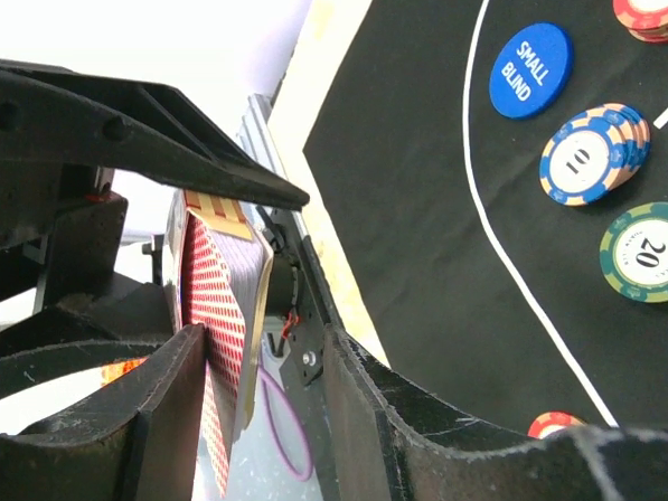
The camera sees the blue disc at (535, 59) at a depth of twenty-six centimetres.
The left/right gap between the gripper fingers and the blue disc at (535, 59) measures fourteen centimetres to the right.
